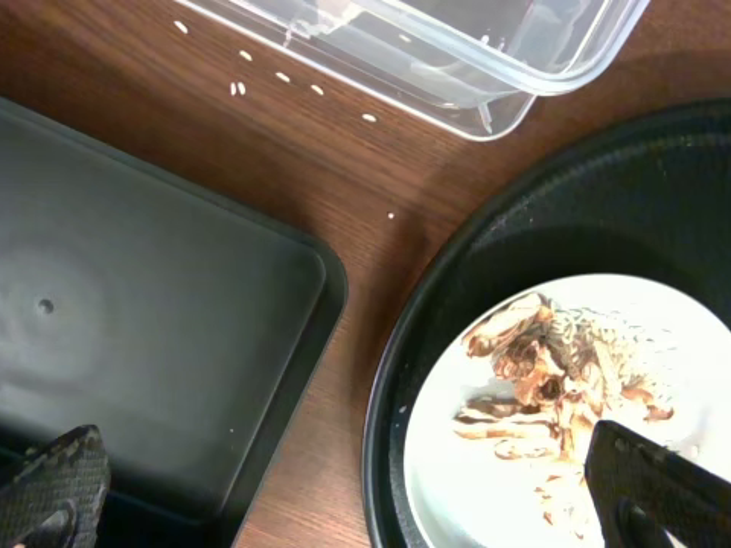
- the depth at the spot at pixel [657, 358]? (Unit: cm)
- Its depth is about 25.7 centimeters.
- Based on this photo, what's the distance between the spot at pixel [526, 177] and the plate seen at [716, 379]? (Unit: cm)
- It comes to 15.0 centimeters.
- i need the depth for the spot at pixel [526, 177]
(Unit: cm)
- I'd say 24.3 centimeters.
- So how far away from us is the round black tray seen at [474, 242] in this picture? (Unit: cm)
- 24.8 centimeters from the camera.
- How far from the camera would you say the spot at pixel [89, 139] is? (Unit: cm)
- Roughly 23.2 centimeters from the viewpoint.
